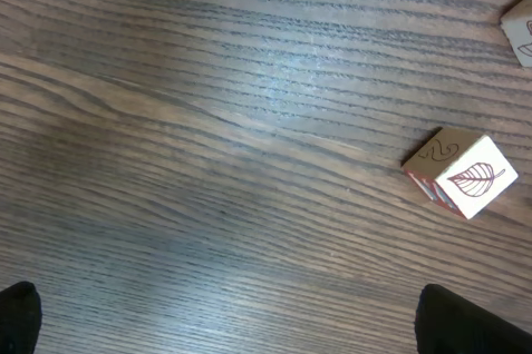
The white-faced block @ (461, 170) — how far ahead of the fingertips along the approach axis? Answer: 0.078 metres.
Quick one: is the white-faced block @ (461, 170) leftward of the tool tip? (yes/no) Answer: No.
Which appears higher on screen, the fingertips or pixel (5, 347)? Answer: The fingertips.
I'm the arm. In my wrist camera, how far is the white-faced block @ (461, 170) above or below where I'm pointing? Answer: 0.002 metres up.
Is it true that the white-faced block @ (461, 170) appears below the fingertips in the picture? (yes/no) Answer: No.
